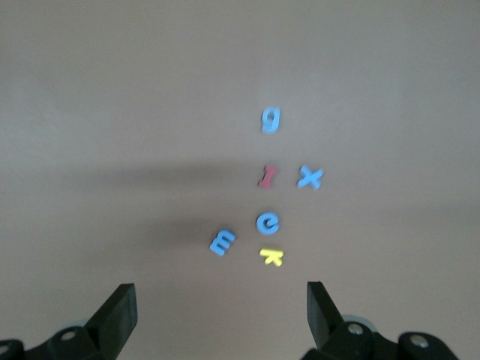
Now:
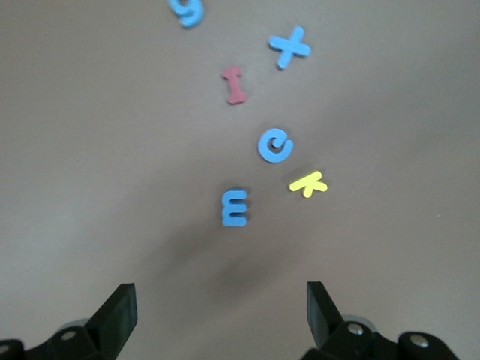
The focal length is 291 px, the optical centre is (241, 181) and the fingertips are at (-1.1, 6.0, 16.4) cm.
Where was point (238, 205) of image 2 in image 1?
[225, 242]
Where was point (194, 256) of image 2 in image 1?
[180, 254]
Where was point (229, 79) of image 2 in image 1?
[267, 171]
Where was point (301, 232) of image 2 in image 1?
[250, 279]
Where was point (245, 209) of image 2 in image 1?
[227, 246]
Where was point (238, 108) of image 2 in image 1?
[260, 190]
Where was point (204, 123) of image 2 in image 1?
[237, 186]
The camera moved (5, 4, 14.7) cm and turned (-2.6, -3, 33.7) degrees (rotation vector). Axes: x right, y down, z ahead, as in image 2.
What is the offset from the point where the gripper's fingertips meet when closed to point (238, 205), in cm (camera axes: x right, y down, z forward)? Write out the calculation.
In image 1: (225, 242)
Lens distortion: small
With the camera's turn undone = (225, 242) rotated by (2.6, 3, -33.7) degrees = (272, 223)
Disparity in x = 272 - 238 = 34 px
Pixels from centre = 272 - 241 = 31 px
Depth = (focal length * move right - pixels from centre * move ahead) / disparity = (291 * 5 - 31 * 14.7) / 34 = (1455 - 455.7) / 34 = 999.3 / 34 = 29.4 cm
Right of the camera = (x - centre x) * depth / focal length = (238 - 241) * 29.4 / 291 = -0.3 cm
Down from the camera = (y - centre y) * depth / focal length = (205 - 181) * 29.4 / 291 = 2.4 cm
Offset = (right, down, depth) - fingertips = (-0.3, 2.4, 29.4) - (-1.1, 6.0, 16.4) = (0.8, -3.6, 13.0) cm
Between the fingers? no
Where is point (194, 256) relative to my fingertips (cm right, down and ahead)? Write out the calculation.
In image 1: (180, 254)
Lens distortion: small
With the camera's turn undone = (180, 254) rotated by (2.6, 3, -33.7) degrees = (241, 257)
Disparity in x = 241 - 194 = 47 px
Pixels from centre = 241 - 241 = 0 px
Depth = (focal length * move right - pixels from centre * move ahead) / disparity = (291 * 5 - 0 * 14.7) / 47 = (1455 - 0) / 47 = 1455 / 47 = 31.0 cm
Right of the camera = (x - centre x) * depth / focal length = (194 - 241) * 31.0 / 291 = -5.0 cm
Down from the camera = (y - centre y) * depth / focal length = (256 - 181) * 31.0 / 291 = 8.0 cm
Offset = (right, down, depth) - fingertips = (-5.0, 8.0, 31.0) - (-1.1, 6.0, 16.4) = (-3.9, 2.0, 14.6) cm
Between the fingers? no
